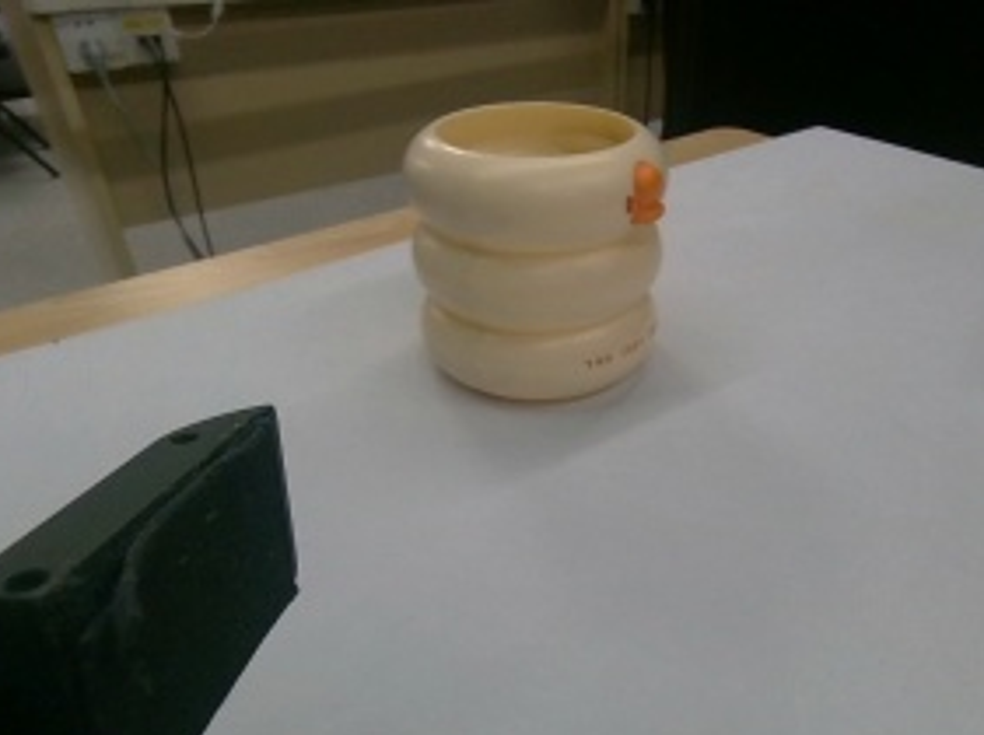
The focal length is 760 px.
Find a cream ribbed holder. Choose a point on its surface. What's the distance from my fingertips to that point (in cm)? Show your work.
Where the fingertips would meet: at (652, 433), depth: about 11.2 cm
Cream ribbed holder: at (537, 176), depth: about 26.2 cm
Ahead = object depth - fingertip depth = 26.2 - 11.2 = 15.0 cm
Right of the fingertips: about -2.6 cm
Down from the fingertips: about -8.6 cm
Total distance = sqrt(ahead^2 + right^2 + down^2) = sqrt(15.0^2 + (-2.6)^2 + (-8.6)^2) = 17.5 cm
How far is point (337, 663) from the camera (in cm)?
21.4
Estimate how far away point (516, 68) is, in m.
1.60
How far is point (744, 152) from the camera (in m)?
0.60
